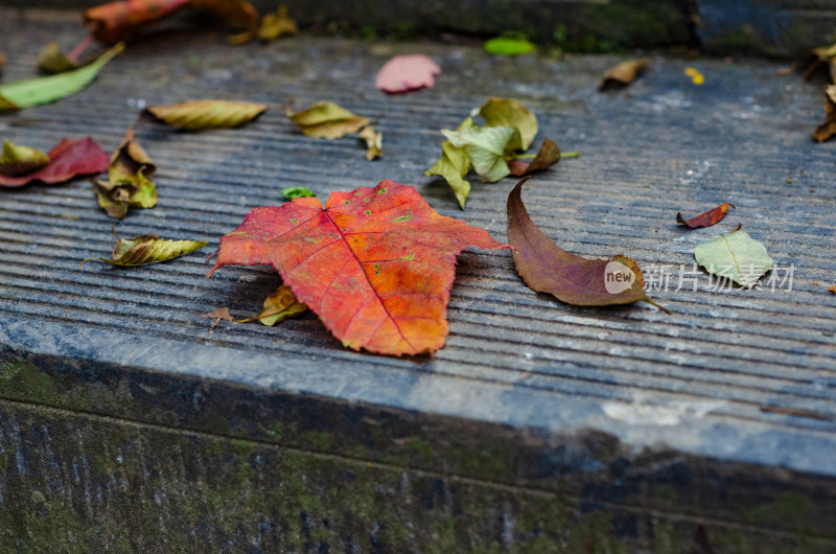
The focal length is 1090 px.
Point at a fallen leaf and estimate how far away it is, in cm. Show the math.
Location: (362, 263)
Edge pixels: (224, 236), (451, 284)
Size in pixels = √((451 − 224)² + (284 − 236)²) = 232 px
Physical size ≈ 9.2 cm
Distance = focal length × physical size / size in pixels = 1090 × 9.2 / 232 = 43.2 cm
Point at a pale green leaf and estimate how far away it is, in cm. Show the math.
Location: (147, 250)
Edge pixels: (82, 260), (206, 243)
Size in pixels = √((206 − 82)² + (260 − 243)²) = 125 px
Physical size ≈ 5.5 cm
Distance = focal length × physical size / size in pixels = 1090 × 5.5 / 125 = 48.0 cm
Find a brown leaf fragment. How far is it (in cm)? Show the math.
Location: (569, 266)
Edge pixels: (508, 232), (667, 312)
Size in pixels = √((667 − 508)² + (312 − 232)²) = 178 px
Physical size ≈ 7.2 cm
Distance = focal length × physical size / size in pixels = 1090 × 7.2 / 178 = 44.1 cm
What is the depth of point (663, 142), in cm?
56.3
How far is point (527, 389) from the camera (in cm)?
40.4
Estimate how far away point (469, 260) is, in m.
0.47
